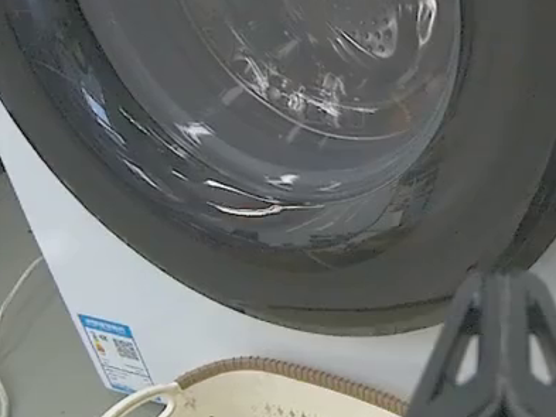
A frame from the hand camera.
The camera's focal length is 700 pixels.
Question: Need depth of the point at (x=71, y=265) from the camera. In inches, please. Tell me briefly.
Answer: The point at (x=71, y=265) appears at a camera distance of 30.1 in.

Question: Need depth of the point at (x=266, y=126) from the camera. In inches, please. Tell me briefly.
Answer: The point at (x=266, y=126) appears at a camera distance of 23.1 in.

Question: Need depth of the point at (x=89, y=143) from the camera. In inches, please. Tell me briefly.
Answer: The point at (x=89, y=143) appears at a camera distance of 23.9 in.

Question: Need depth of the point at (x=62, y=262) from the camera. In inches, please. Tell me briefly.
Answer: The point at (x=62, y=262) appears at a camera distance of 30.3 in.

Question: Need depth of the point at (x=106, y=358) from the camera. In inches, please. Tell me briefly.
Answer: The point at (x=106, y=358) appears at a camera distance of 32.7 in.

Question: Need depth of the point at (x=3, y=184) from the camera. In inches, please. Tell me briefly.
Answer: The point at (x=3, y=184) appears at a camera distance of 60.1 in.

